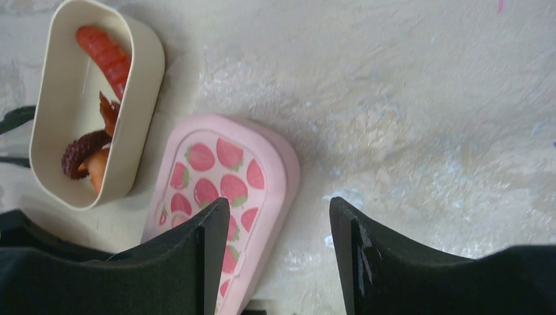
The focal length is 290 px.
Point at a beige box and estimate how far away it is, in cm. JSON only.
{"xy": [147, 79], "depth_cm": 24.7}
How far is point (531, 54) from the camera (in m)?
0.181
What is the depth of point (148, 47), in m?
0.242
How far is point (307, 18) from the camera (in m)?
0.223
